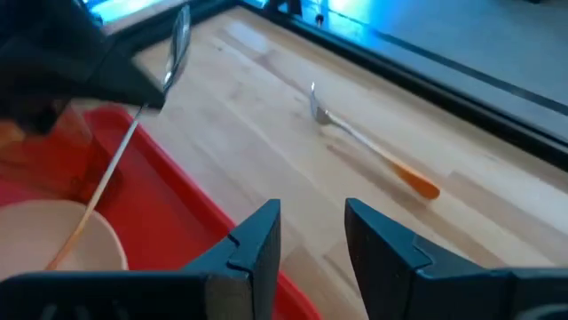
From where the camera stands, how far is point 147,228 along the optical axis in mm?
293

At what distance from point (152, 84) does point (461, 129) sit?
320 mm

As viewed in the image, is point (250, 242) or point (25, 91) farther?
point (25, 91)

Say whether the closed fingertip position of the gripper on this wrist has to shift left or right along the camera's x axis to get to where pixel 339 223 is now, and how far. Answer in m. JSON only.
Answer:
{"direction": "right", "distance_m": 0.037}

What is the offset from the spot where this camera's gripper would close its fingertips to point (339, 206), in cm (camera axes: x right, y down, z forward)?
(3.9, 2.7, 17.7)

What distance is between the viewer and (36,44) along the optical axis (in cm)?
13.9

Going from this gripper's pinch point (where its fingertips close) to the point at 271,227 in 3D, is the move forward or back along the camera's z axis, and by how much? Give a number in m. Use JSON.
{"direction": "back", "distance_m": 0.030}

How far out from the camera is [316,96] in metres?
0.393

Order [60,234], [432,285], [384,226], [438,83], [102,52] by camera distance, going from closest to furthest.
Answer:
[432,285]
[384,226]
[102,52]
[60,234]
[438,83]

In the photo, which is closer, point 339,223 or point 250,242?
point 250,242

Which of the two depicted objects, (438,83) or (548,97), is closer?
(438,83)

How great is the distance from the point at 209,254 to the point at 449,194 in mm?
277

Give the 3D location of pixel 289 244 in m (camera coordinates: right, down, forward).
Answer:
(0.001, 0.078, 0.267)

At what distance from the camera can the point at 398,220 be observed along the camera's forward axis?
269 mm

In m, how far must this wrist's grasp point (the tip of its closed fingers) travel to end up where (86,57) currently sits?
0.143

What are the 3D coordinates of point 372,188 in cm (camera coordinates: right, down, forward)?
(8.5, 2.8, 29.4)

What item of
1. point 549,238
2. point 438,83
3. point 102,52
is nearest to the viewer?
point 102,52

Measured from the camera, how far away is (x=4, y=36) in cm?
12.8

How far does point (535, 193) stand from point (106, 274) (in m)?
0.346

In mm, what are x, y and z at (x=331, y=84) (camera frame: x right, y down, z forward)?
(59, -106, 404)

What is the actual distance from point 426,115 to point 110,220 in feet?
1.236

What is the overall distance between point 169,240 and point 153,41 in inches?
16.59

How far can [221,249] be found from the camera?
0.219ft

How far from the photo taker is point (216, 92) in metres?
0.423

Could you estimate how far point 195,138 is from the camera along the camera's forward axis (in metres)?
0.369

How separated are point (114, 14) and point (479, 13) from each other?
2.410m

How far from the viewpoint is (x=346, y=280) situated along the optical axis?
242mm
